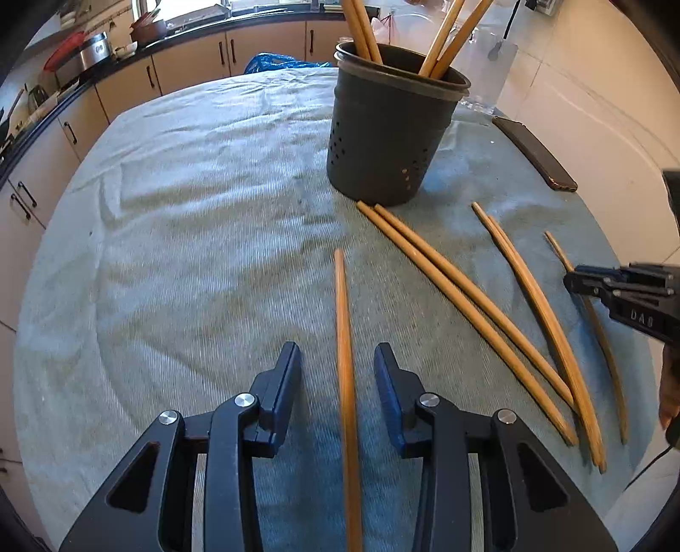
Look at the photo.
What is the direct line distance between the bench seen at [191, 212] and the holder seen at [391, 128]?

Roughly 14.7 centimetres.

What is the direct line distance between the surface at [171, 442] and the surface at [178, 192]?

Roughly 18.9 centimetres.

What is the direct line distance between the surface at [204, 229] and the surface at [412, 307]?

Roughly 14.4 centimetres.

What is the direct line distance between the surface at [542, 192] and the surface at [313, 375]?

Roughly 31.4 centimetres.

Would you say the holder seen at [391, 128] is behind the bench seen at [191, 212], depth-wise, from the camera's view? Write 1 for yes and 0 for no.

0

